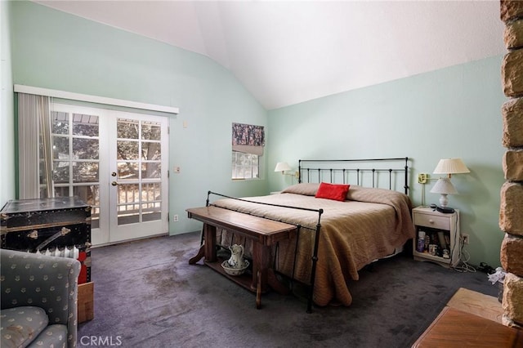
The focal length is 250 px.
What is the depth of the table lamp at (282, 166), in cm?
465.2
